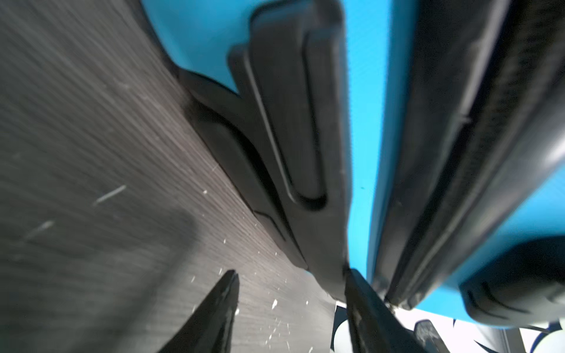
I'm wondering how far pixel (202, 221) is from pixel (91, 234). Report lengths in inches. 1.8 in
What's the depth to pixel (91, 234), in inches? 2.6 in
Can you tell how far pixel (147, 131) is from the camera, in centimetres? 7.9 cm
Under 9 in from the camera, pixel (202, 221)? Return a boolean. true
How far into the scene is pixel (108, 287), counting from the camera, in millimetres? 70 mm
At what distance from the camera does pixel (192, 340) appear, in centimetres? 5.7 cm
